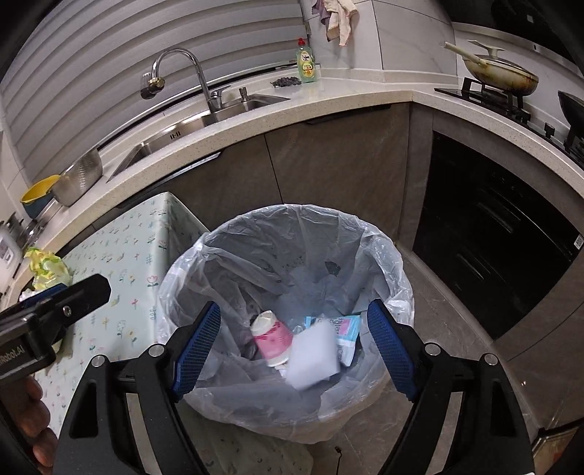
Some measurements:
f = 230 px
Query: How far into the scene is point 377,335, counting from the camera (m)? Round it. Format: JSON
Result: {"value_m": 0.10}
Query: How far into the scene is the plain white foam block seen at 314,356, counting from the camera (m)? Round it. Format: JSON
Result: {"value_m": 0.30}
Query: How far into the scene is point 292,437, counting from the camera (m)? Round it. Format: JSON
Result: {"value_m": 0.12}
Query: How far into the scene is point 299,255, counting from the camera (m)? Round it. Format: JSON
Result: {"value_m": 0.34}
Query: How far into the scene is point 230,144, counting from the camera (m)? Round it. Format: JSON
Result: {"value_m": 0.46}
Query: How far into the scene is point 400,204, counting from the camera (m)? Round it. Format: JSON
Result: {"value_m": 0.88}
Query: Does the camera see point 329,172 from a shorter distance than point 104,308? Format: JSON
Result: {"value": false}
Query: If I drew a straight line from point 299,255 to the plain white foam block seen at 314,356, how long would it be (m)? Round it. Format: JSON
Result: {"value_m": 0.15}
